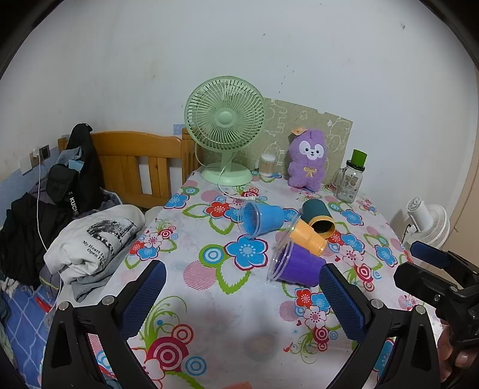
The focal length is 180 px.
Determine which object is narrower in real life: the blue cup at column 258, row 219 or the purple plush toy. Answer: blue cup
Quick one: is the purple plush toy farther from the lens than the blue cup at column 258, row 219, or closer? Answer: farther
which direction does the purple plush toy need to be dragged to reach the green fan, right or left? Answer: left
The purple cup at column 293, row 264 stays put; to reach it, must the purple plush toy move farther from the camera or closer to it? Answer: closer
Would carrying the green fan to the purple cup at column 293, row 264 move it farther from the camera or closer to the camera? Answer: closer
